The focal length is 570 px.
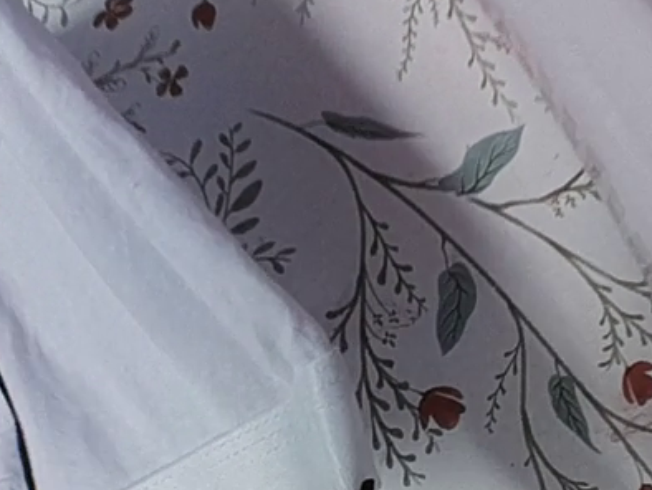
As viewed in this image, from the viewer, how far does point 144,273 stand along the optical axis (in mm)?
125

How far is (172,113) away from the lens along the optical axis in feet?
0.560

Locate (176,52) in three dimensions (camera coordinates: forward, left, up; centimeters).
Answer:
(17.6, 5.0, 6.4)

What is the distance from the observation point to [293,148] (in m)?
0.160

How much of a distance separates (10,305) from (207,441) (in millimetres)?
79

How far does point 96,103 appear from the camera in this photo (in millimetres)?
111

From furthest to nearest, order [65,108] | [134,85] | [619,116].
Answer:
[134,85] → [65,108] → [619,116]

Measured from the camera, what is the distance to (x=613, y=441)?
0.126 meters

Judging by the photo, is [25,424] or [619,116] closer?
[619,116]

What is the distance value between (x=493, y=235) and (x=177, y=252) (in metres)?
0.081

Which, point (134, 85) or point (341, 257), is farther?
point (134, 85)

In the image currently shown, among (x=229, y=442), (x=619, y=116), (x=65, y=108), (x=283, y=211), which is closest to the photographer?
(x=619, y=116)

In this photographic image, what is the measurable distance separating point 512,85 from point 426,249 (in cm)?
5.4

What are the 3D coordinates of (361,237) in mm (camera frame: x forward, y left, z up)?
(151, -9, 2)

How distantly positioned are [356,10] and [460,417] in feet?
0.406

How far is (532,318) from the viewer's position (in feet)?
0.450

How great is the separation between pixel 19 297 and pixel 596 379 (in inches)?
6.60

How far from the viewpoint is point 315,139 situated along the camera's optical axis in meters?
0.159

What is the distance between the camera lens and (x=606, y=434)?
5.00 inches

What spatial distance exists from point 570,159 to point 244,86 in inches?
3.88

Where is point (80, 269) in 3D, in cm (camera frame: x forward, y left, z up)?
(14.9, 6.9, -0.7)

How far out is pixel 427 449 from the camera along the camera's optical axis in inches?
5.33

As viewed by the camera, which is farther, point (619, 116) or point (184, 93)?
point (184, 93)
